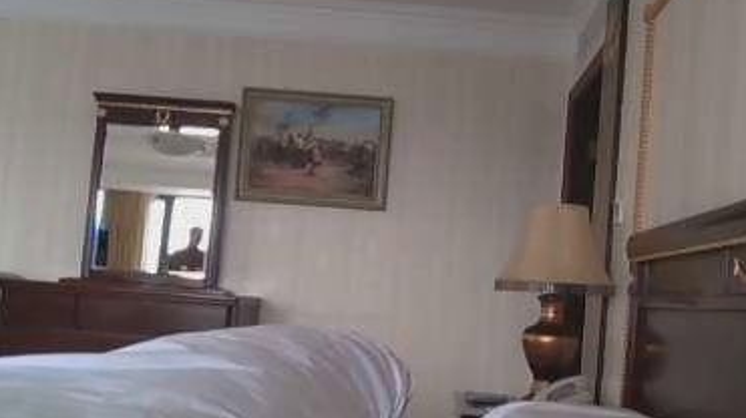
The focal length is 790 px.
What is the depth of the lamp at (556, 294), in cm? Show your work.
Physical size ≈ 55.6 cm
Opposite edges: (531, 215), (578, 361)
Size in pixels = √((578 - 531)² + (361 - 215)²) = 153 px
Distance = focal length × physical size / size in pixels = 790 × 55.6 / 153 = 287.1 cm
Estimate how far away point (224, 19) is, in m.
4.236
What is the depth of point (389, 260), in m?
4.197
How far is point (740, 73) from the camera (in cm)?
183.1
